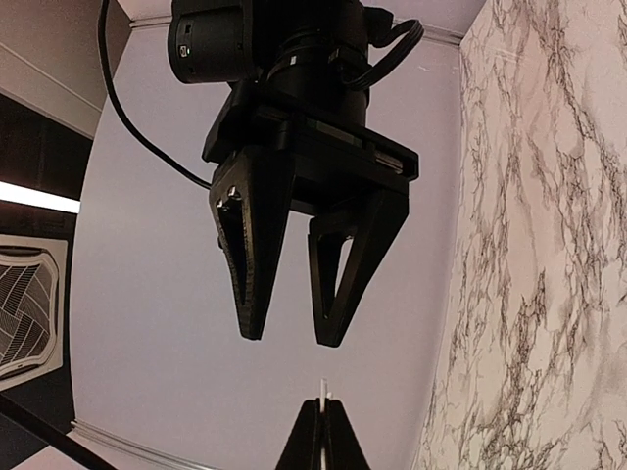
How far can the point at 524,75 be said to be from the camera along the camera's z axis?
0.395m

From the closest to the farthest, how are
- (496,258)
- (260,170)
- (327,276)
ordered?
1. (260,170)
2. (327,276)
3. (496,258)

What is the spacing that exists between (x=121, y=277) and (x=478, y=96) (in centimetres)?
92.5

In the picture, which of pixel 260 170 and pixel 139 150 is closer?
pixel 260 170

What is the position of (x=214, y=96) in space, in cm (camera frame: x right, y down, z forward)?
(-26.3, -36.2, 74.1)

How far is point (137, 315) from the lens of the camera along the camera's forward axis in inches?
28.60

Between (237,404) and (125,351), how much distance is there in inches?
12.76

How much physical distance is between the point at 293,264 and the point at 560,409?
57.4 centimetres

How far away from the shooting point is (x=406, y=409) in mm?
686

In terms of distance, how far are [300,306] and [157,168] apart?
1.595 feet

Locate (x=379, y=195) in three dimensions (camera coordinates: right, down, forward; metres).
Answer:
(0.028, -0.022, 0.152)

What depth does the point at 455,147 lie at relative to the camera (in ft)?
2.341

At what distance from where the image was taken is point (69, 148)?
1847mm

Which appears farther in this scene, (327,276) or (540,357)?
(540,357)

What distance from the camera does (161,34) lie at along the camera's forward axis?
0.762m

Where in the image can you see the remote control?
[325, 395]

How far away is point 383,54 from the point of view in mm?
727

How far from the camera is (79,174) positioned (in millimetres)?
2050
